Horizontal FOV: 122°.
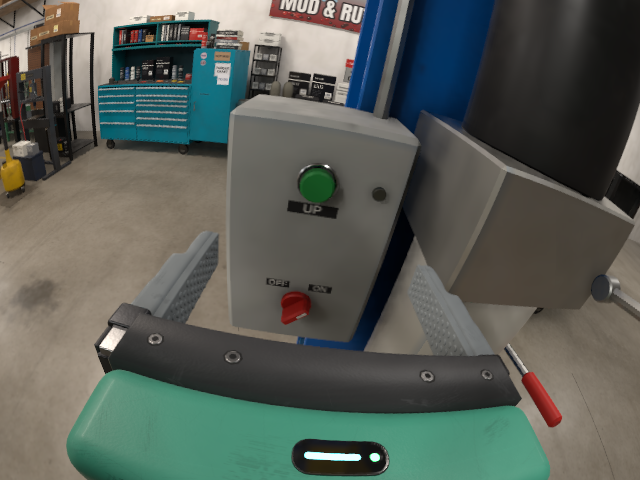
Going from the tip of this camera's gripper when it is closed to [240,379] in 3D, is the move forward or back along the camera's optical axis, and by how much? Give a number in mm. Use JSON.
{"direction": "back", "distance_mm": 103}

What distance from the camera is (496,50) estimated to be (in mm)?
188

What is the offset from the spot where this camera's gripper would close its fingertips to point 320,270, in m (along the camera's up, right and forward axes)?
(-0.021, 0.002, 0.177)

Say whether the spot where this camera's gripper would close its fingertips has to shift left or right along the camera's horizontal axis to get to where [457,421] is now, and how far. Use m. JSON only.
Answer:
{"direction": "right", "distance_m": 0.034}

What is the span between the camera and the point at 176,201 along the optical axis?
2.732 meters

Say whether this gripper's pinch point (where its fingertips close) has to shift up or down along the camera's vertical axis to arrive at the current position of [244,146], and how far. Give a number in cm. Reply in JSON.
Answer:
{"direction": "up", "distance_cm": 10.0}

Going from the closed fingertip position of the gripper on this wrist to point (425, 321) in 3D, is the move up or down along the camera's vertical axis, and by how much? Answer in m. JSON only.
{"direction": "down", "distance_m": 0.027}

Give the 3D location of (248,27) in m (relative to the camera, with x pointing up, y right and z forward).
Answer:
(3.108, -1.046, 3.552)

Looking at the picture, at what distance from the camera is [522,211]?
18.0 cm

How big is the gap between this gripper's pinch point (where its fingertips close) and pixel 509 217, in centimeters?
13.9

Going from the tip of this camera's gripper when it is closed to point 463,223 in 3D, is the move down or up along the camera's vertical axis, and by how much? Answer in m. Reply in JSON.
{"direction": "up", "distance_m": 0.026}

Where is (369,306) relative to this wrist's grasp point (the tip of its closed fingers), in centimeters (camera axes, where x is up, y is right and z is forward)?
(-10.3, 8.8, 35.2)

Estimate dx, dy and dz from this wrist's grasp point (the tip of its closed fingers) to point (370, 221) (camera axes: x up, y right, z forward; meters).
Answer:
(0.033, 0.053, 0.140)

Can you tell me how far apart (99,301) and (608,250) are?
2.246m

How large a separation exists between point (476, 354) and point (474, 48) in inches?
13.83

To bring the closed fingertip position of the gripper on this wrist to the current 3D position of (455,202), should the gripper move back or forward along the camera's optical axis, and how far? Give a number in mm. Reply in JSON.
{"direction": "forward", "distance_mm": 62}

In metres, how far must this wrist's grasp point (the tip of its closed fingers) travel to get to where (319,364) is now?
0.095

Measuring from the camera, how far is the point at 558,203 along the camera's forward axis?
17.4 cm

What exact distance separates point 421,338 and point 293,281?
0.535ft

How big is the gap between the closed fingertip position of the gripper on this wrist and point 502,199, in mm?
131
